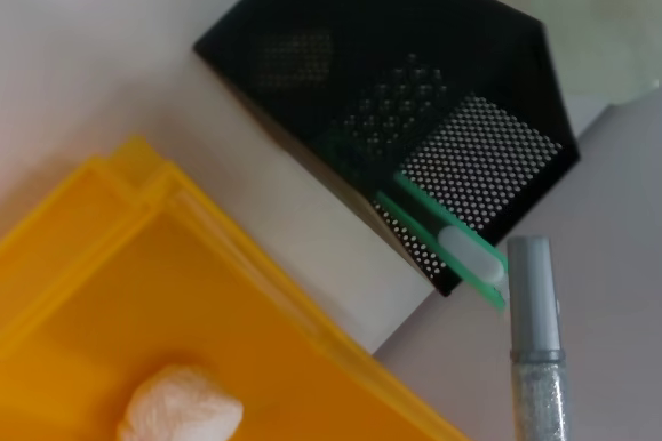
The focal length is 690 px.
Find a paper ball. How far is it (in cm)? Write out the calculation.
Location: (178, 422)
Endpoints: (122, 419), (241, 419)
Apparent span = 241 − 122 = 119 px
Real span ≈ 5.1 cm
Depth = focal length × real span ÷ apparent span = 690 × 5.1 ÷ 119 = 29.6 cm
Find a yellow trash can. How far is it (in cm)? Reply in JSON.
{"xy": [172, 299], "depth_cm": 30.9}
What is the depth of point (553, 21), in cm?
35.8
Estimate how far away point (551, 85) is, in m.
0.219
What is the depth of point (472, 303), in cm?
44.3
